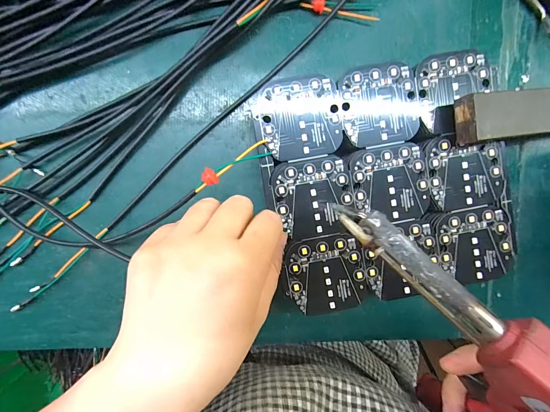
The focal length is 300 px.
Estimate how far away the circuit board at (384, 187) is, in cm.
20.6
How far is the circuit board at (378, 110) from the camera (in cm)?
20.1
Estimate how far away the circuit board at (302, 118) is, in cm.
20.0
